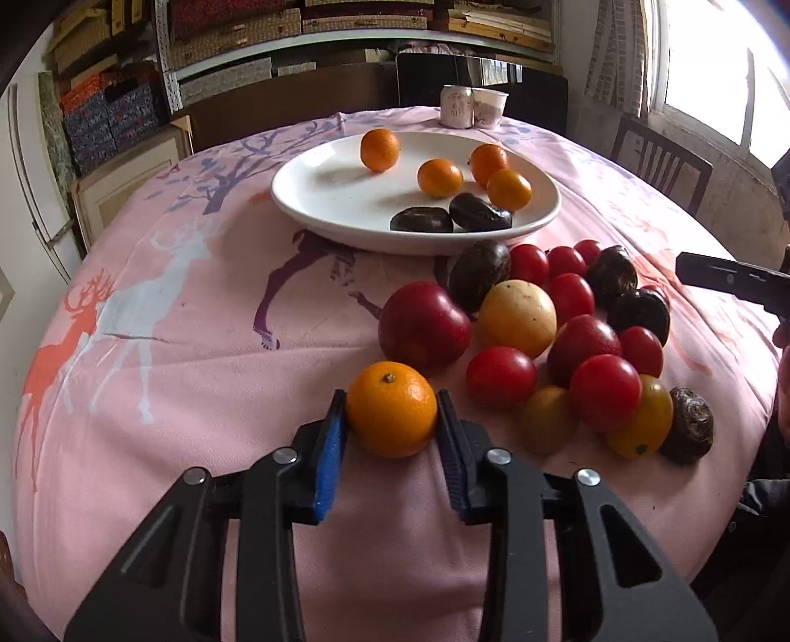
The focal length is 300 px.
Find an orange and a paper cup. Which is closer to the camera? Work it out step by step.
Orange: pixel (390, 402), depth ~ 9.8 cm
Paper cup: pixel (489, 103), depth ~ 45.2 cm
Compare the depths: 9.8 < 45.2
Closer to the camera: orange
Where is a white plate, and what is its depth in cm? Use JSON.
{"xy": [325, 188], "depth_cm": 26.9}
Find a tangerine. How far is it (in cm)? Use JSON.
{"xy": [440, 179], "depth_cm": 23.3}
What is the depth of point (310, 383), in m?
0.142
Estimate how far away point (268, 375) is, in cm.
14.5
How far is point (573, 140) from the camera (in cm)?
124.1
